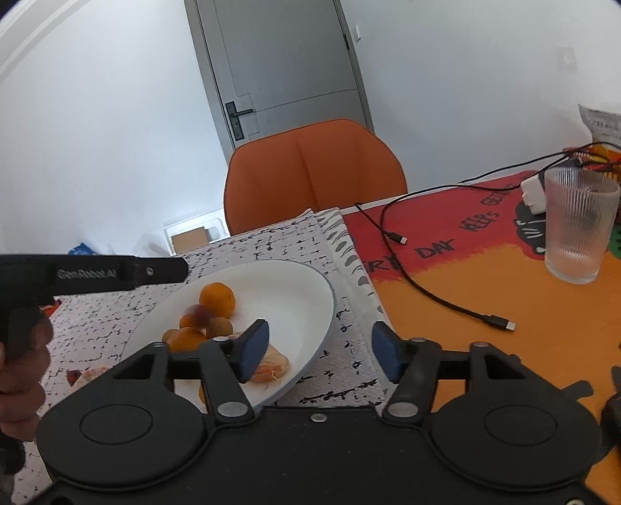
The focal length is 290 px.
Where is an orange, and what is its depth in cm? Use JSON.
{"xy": [216, 297], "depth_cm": 27.6}
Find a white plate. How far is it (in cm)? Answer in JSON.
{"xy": [290, 295], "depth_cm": 27.4}
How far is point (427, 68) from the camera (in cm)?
82.3
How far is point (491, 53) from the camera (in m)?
0.50
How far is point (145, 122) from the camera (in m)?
1.39
